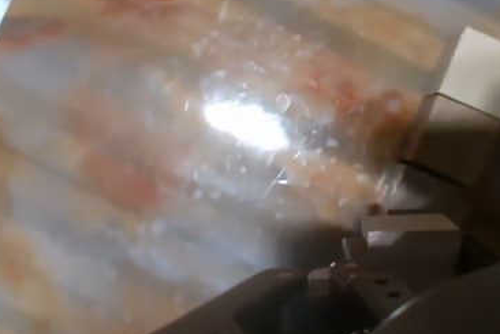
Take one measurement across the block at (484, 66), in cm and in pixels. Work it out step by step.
True size ≈ 2.9 cm
Edge pixels: (468, 104), (497, 39)
Size in pixels = √((497 − 468)² + (104 − 39)²) = 71 px
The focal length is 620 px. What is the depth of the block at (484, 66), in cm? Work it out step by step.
Depth = focal length × true size / size in pixels = 620 × 2.9 / 71 = 25.3 cm
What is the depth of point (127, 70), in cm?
28.5
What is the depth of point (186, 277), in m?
0.28
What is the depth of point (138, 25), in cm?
28.6
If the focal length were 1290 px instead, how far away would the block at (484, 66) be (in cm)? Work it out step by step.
Depth = focal length × true size / size in pixels = 1290 × 2.9 / 71 = 52.7 cm
